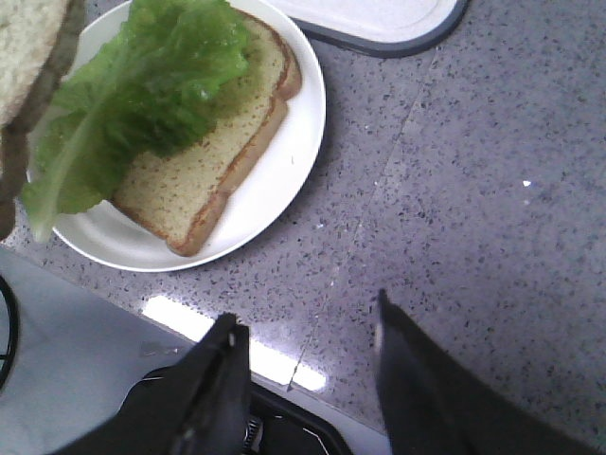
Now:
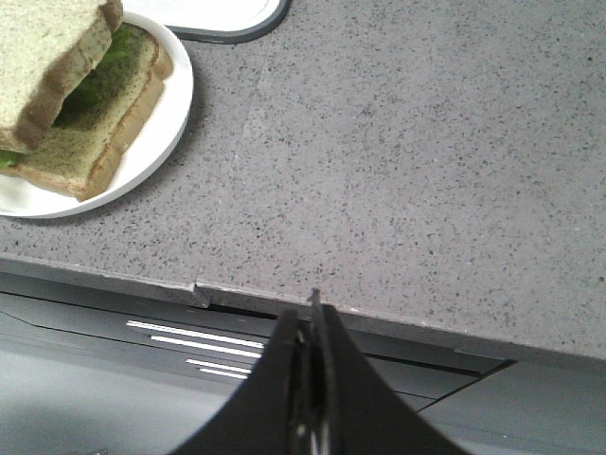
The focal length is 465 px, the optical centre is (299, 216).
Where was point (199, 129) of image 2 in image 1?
[321, 177]
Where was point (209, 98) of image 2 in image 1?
[340, 134]
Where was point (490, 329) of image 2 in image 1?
out of view
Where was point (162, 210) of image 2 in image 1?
[264, 280]
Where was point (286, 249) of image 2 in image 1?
hidden
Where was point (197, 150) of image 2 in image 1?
[315, 206]
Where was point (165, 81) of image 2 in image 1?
[289, 103]
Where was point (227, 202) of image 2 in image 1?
[341, 287]
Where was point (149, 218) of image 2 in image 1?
[248, 286]
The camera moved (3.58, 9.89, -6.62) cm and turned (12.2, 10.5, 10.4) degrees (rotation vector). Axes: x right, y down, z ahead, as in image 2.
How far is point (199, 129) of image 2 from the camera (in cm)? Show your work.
Match in image 1: (321, 177)
Lens distortion: small
Corrected for the turn = (321, 177) rotated by (-12.2, -10.5, -10.4) degrees = (237, 281)
Disparity in y = 281 - 129 = 152 px
Pixels from centre = 281 - 216 = 65 px
Depth = (focal length × move down - pixels from centre × move ahead) / disparity = (465 × 9.89 - 65 × (-6.62)) / 152 = (4598.85 - (-430.3)) / 152 = 5029.15 / 152 = 33.1 cm
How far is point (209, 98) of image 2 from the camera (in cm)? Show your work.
Match in image 1: (340, 134)
Lens distortion: small
Corrected for the turn = (340, 134) rotated by (-12.2, -10.5, -10.4) degrees = (248, 235)
Disparity in y = 235 - 98 = 137 px
Pixels from centre = 235 - 216 = 19 px
Depth = (focal length × move down - pixels from centre × move ahead) / disparity = (465 × 9.89 - 19 × (-6.62)) / 137 = (4598.85 - (-125.78)) / 137 = 4724.63 / 137 = 34.5 cm
